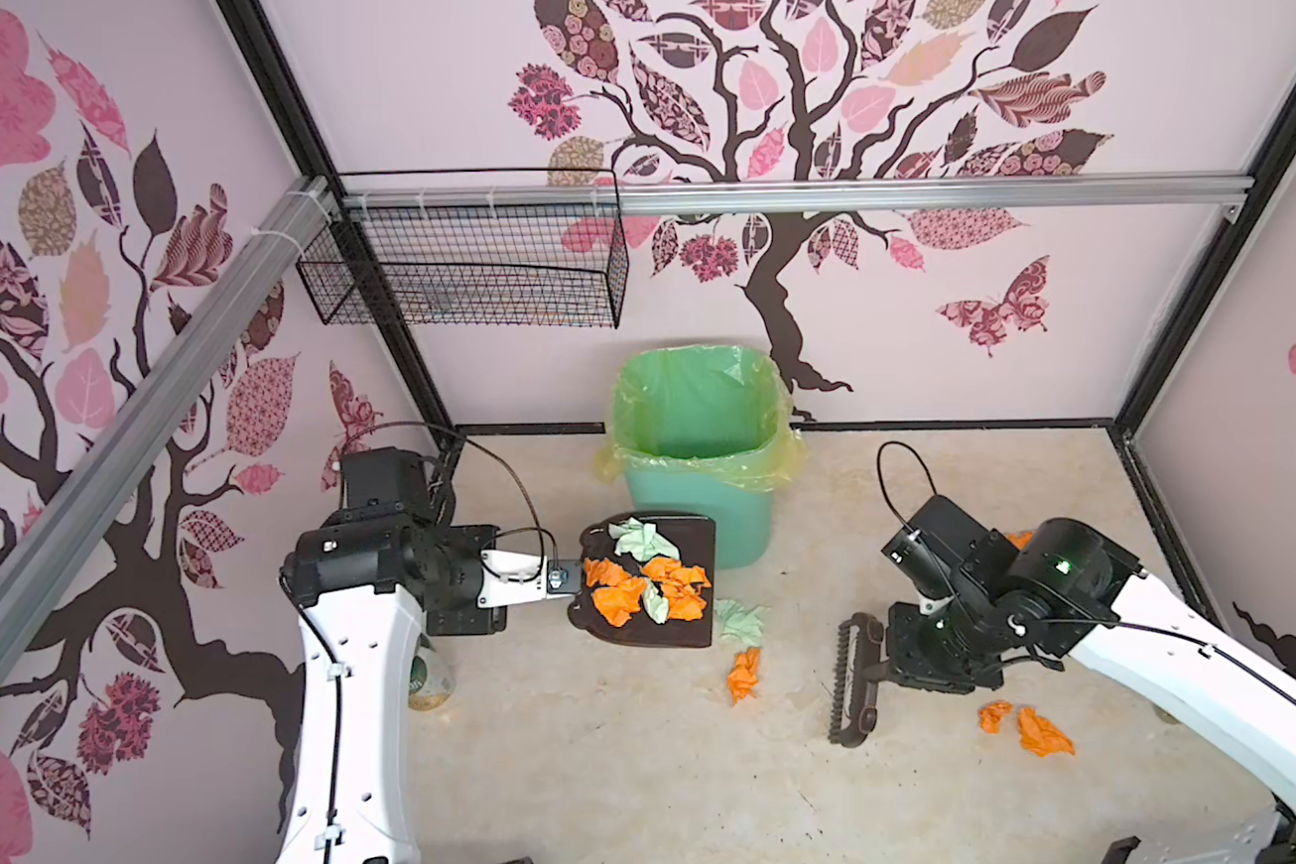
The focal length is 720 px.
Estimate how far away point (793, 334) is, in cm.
115.2
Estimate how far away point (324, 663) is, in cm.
44.6
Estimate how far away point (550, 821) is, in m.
0.837
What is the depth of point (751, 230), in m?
1.006
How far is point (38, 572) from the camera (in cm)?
52.9
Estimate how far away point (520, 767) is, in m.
0.888
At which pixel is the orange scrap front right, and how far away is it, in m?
(1037, 731), 0.877 m
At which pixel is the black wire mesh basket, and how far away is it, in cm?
(568, 270), 83.9 cm
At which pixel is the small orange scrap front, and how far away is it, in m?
(990, 717), 0.898 m
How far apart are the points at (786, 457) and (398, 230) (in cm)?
58.9
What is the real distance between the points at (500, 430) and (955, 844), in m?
0.956
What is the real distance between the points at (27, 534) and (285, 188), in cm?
50.1
